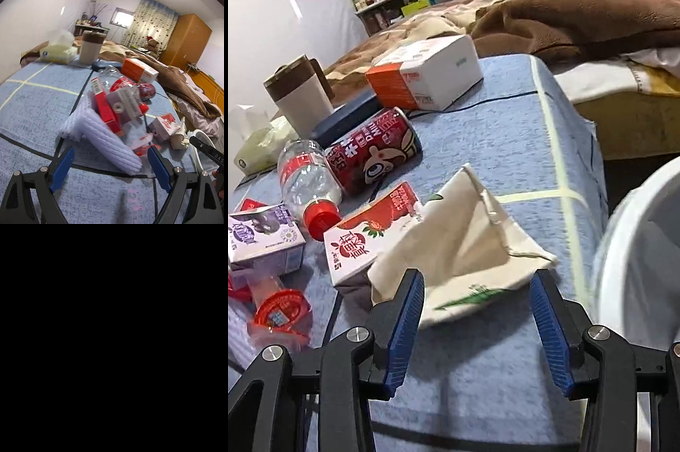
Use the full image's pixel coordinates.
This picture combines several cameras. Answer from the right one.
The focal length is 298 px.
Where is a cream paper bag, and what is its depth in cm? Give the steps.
Pixel: (476, 252)
Opposite edges: (409, 221), (484, 301)
Span in the image = √((484 − 409)² + (301 − 221)²) = 110 px
True span ≈ 5.6 cm
Distance from the camera = focal length × true span / span in the image = 298 × 5.6 / 110 = 15.2 cm
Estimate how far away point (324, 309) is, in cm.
18.6
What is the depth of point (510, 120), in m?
0.272
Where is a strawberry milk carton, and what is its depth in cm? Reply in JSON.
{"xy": [366, 242], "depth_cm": 17.1}
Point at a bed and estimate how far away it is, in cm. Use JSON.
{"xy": [649, 21], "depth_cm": 41.7}
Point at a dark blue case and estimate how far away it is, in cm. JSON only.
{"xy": [346, 117], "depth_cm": 38.9}
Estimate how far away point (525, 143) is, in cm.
24.1
